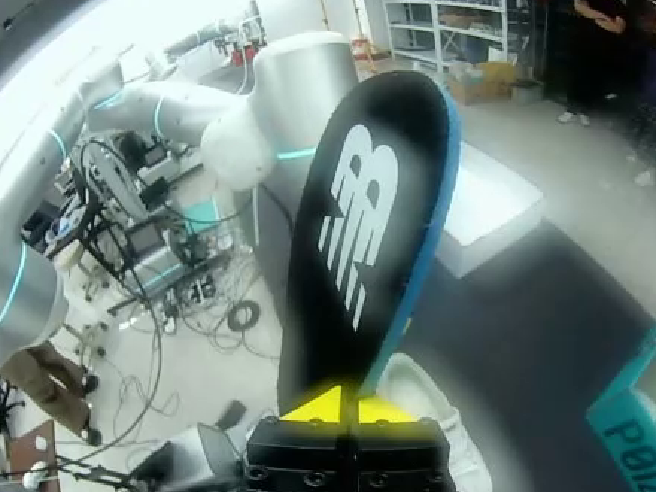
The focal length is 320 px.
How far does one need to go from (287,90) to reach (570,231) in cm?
200.3

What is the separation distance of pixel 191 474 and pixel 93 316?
1.94m

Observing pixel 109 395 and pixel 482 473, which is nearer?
pixel 482 473

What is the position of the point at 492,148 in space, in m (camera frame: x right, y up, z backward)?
(1.337, 0.839, -2.265)

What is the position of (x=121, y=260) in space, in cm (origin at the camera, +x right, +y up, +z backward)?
(-136.8, -6.2, -175.9)

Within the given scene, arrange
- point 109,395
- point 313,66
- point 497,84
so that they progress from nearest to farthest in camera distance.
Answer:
point 313,66 < point 109,395 < point 497,84

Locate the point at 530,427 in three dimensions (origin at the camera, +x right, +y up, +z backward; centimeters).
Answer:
(33.8, -30.2, -38.4)

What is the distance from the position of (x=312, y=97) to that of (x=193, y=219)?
84.92 inches

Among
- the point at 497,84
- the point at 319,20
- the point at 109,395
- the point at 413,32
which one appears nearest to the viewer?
the point at 109,395

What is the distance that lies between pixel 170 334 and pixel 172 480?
1023mm

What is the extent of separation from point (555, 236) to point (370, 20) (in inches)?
193.18

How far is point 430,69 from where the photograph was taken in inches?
149.83

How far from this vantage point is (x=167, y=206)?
7.073ft

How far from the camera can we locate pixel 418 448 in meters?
0.07

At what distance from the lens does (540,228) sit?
0.66 meters

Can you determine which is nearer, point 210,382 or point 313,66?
point 313,66

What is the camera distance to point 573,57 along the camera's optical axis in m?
2.27

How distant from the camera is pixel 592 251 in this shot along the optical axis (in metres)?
1.40

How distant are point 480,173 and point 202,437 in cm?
123.6

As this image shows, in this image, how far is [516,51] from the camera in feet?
8.25

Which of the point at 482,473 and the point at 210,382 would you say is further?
the point at 210,382

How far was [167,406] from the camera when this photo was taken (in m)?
1.38

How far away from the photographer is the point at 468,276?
62.4cm
